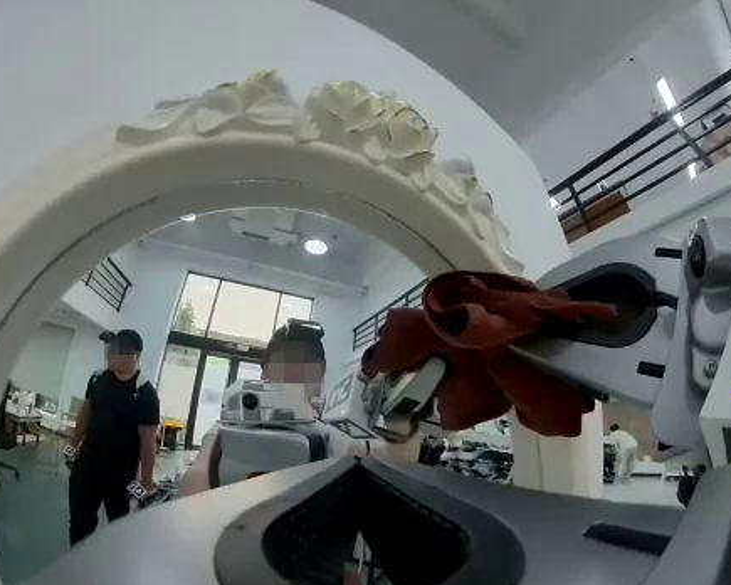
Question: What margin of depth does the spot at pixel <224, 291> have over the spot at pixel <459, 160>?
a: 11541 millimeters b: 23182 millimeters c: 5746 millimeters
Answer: c

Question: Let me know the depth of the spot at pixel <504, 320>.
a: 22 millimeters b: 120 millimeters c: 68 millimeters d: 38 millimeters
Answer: b

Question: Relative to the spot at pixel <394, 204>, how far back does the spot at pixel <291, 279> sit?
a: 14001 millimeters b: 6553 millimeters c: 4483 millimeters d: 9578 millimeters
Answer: b

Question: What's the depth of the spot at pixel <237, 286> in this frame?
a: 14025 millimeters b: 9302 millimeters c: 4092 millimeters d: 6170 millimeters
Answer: d

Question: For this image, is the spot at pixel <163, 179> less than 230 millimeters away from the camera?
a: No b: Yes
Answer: b

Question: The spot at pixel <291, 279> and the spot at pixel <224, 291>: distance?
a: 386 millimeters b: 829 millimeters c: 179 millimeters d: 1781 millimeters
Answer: d

